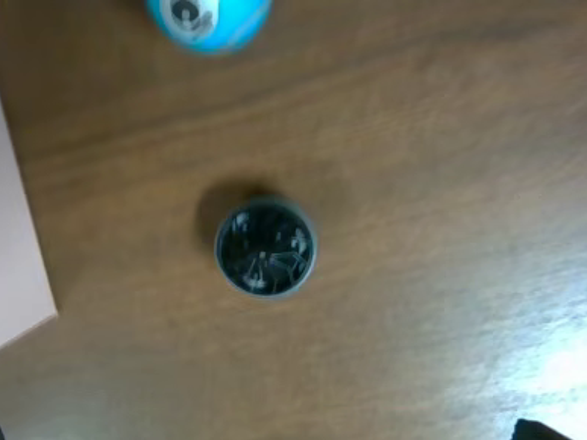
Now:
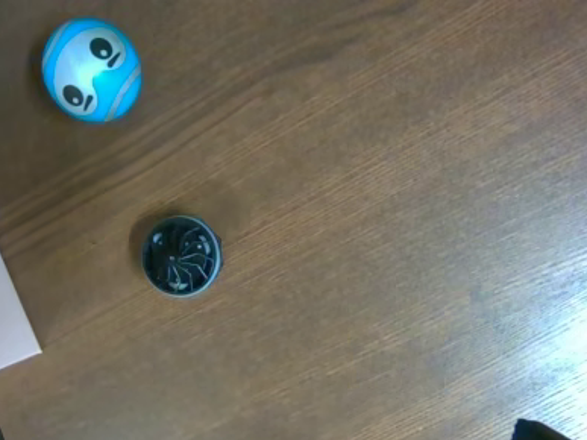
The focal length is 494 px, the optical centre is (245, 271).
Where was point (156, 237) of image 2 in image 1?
[241, 218]
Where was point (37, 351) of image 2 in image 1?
[52, 313]
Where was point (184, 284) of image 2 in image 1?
[264, 283]
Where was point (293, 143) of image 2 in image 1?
[435, 137]
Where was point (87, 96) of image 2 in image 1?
[204, 12]
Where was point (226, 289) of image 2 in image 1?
[306, 293]
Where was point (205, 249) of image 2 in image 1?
[299, 247]
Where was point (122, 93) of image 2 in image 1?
[248, 21]
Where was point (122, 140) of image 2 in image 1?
[214, 76]
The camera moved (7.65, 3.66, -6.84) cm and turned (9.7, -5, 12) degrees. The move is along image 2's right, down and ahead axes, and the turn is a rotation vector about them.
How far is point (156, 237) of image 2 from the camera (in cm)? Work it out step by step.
Match in image 1: (241, 218)
Lens distortion: small
With the camera's turn undone = (241, 218) rotated by (-9.7, 5, -12) degrees = (282, 299)
Parallax in x = 282 - 156 = 126 px
Pixels from centre = 282 - 245 = 37 px
Depth = (focal length · move right - pixels from centre · move ahead) / parallax = (494 · 7.65 - 37 · (-6.84)) / 126 = (3779.1 - (-253.08)) / 126 = 4032.18 / 126 = 32.0 cm
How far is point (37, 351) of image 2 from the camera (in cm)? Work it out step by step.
Match in image 1: (52, 313)
Lens distortion: small
With the camera's turn undone = (52, 313) rotated by (-9.7, 5, -12) degrees = (116, 432)
Parallax in y = 432 - 351 = 81 px
Pixels from centre = 432 - 271 = 161 px
Depth = (focal length · move down - pixels from centre · move ahead) / parallax = (494 · 3.66 - 161 · (-6.84)) / 81 = (1808.04 - (-1101.24)) / 81 = 2909.28 / 81 = 35.9 cm
